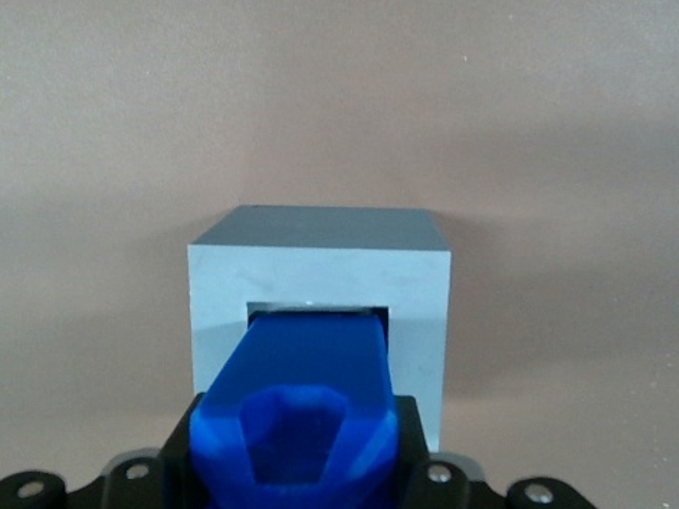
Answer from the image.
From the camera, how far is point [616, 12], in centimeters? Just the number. 23.6
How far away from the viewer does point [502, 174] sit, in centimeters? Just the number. 25.6
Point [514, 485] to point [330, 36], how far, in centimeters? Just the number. 20.0
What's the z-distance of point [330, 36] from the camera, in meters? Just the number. 0.242
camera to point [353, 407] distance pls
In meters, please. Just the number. 0.124
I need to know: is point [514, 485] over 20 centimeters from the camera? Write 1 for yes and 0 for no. 0
